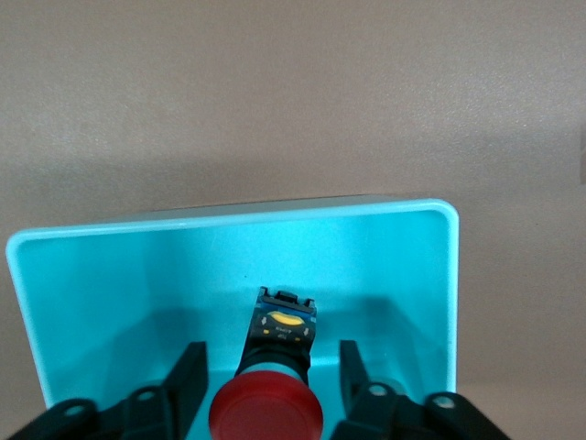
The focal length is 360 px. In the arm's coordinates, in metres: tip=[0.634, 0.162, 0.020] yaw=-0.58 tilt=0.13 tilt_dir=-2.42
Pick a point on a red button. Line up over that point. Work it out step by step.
Red button: pixel (265, 412)
Going straight down, the gripper lands at: (278, 328)
Offset right in the image ≈ 0.003 m
Offset up in the image ≈ 0.015 m (measured in the arm's xy plane; from this camera angle, the point appears below the landing spot)
Image right, in the arm's axes = (cos(yaw), sin(yaw)) = (cos(-0.58), sin(-0.58)) = (0.836, -0.548)
Image up, in the arm's axes = (-sin(yaw), cos(yaw)) = (0.548, 0.836)
Move = offset right * image right + offset up * image up = 0.003 * (0.836, -0.548) + 0.015 * (0.548, 0.836) = (0.011, 0.011) m
Target = tip + move = (0.634, 0.162) + (0.011, 0.011) = (0.645, 0.173) m
Distance to move = sqrt(0.011^2 + 0.011^2) = 0.016 m
Lined up before moving (within 0.02 m)? 0.016 < 0.02, so yes
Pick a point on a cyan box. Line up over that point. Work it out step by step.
Cyan box: pixel (110, 275)
Going straight down, the gripper lands at: (278, 328)
Offset right in the image ≈ -0.072 m
Offset up in the image ≈ 0.042 m
Image right, in the arm's axes = (cos(yaw), sin(yaw)) = (cos(-0.58), sin(-0.58)) = (0.836, -0.548)
Image up, in the arm's axes = (-sin(yaw), cos(yaw)) = (0.548, 0.836)
Move = offset right * image right + offset up * image up = -0.072 * (0.836, -0.548) + 0.042 * (0.548, 0.836) = (-0.037, 0.075) m
Target = tip + move = (0.634, 0.162) + (-0.037, 0.075) = (0.597, 0.237) m
Distance to move = sqrt((-0.037)^2 + 0.075^2) = 0.084 m
Lined up before moving (within 0.02 m)? 0.084 >= 0.02, so no
